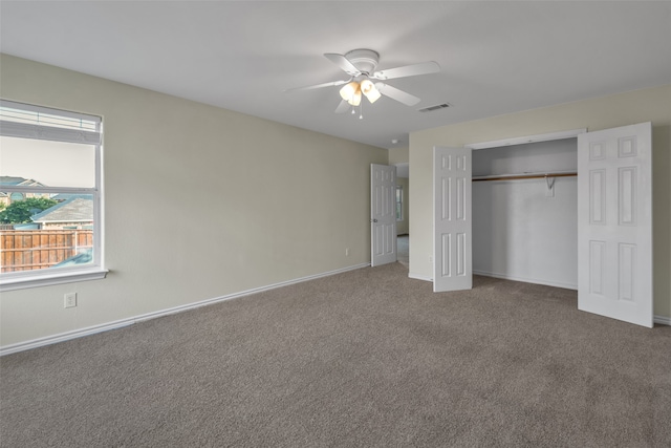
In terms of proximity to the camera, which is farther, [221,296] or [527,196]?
[527,196]

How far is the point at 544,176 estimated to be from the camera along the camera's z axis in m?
4.46

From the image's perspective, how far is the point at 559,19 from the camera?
2.02 metres

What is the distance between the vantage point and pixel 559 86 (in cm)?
314

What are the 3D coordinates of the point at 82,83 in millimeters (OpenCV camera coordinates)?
(-2321, -1288, 2809)

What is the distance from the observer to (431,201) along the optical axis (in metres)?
4.85

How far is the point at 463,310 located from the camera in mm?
3514

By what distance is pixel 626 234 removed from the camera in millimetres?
3104

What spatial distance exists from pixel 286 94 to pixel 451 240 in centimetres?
290

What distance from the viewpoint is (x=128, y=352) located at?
8.36ft

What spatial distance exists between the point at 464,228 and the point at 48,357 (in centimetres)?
471

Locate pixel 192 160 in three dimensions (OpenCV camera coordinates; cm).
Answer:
(-165, -74, 354)

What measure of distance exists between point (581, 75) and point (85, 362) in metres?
4.94

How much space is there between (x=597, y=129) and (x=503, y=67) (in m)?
1.67

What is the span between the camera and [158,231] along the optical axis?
130 inches

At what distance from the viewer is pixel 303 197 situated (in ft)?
15.8

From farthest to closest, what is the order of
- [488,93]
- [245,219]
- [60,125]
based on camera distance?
1. [245,219]
2. [488,93]
3. [60,125]

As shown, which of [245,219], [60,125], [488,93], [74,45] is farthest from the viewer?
[245,219]

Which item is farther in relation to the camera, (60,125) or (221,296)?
(221,296)

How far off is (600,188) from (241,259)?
13.8ft

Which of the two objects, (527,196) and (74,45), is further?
(527,196)

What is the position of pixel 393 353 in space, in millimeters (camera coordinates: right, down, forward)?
(477, 1057, 2512)

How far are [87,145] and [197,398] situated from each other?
2.59m
